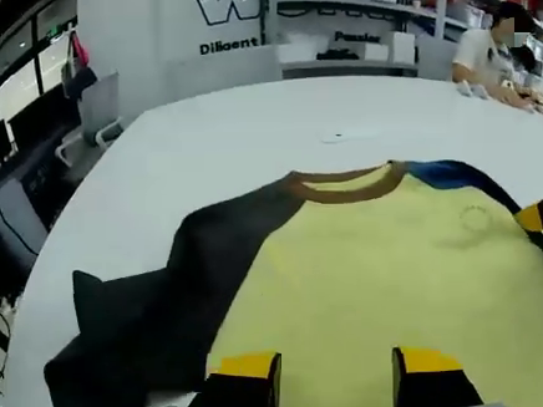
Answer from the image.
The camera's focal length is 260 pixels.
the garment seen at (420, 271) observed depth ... 17cm
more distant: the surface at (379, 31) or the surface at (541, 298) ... the surface at (379, 31)
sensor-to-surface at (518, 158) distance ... 31cm
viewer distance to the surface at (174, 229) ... 26cm
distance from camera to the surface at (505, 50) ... 80cm
